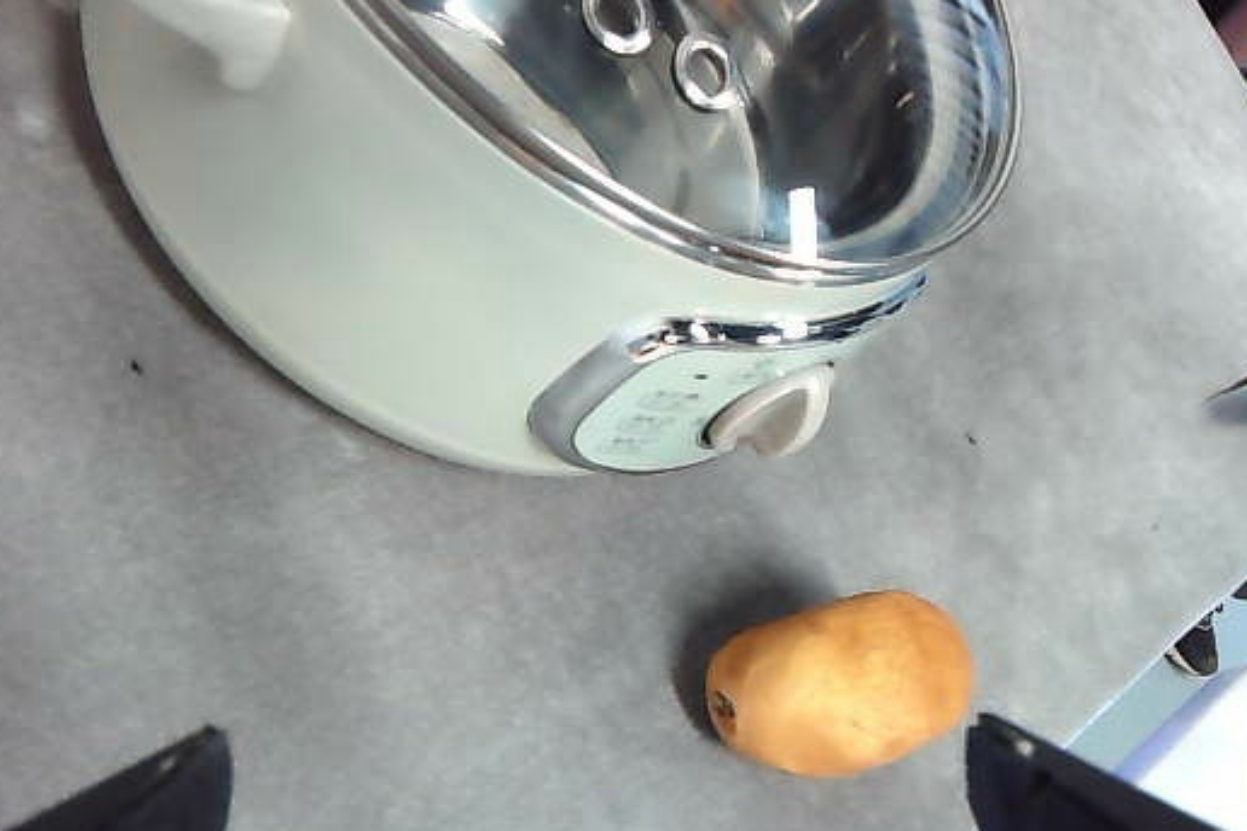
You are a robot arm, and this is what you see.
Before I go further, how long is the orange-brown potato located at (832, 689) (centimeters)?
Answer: about 8.6 centimeters
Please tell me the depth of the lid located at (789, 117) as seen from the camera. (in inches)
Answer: about 15.5 inches
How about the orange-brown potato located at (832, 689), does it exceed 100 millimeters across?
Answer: nope
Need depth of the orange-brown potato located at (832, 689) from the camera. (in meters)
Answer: about 0.336 meters
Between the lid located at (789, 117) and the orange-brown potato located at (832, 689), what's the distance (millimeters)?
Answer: about 205 millimeters
